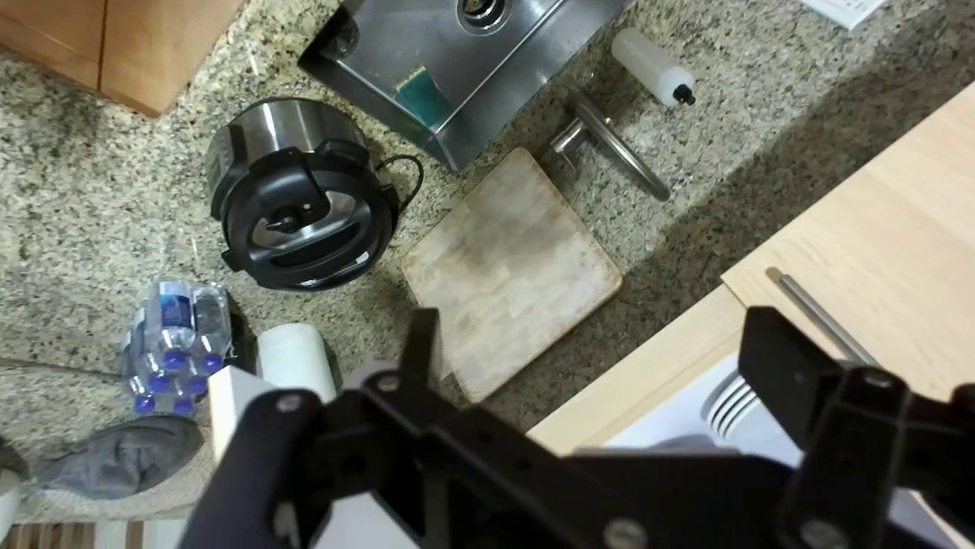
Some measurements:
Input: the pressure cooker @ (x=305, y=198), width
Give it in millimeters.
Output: 287 mm
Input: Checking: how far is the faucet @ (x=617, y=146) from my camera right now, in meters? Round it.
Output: 0.78 m
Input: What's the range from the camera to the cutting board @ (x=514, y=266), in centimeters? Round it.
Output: 106 cm
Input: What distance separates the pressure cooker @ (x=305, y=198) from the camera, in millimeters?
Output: 702 mm
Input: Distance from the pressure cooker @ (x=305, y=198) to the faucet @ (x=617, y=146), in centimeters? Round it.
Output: 43 cm
